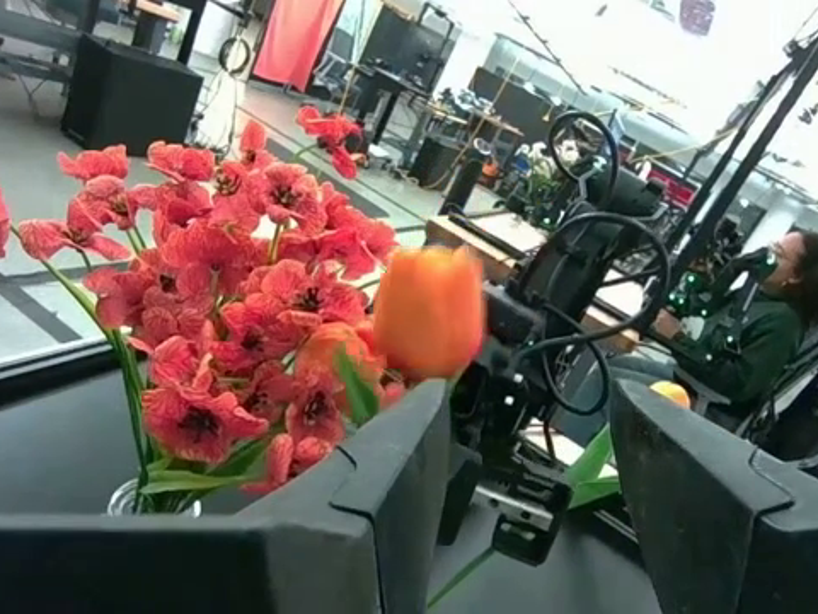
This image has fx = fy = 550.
What is the projected distance from the fingertips to the long leaf at pixel (363, 399) along the approach direction?
[a] 11.6 centimeters
[b] 5.2 centimeters
[c] 7.7 centimeters
=> [c] 7.7 centimeters
What lateral offset separates the long leaf at pixel (363, 399) from the gripper's fingertips?
[a] 5.4 centimeters left
[b] 5.4 centimeters right
=> [a] 5.4 centimeters left
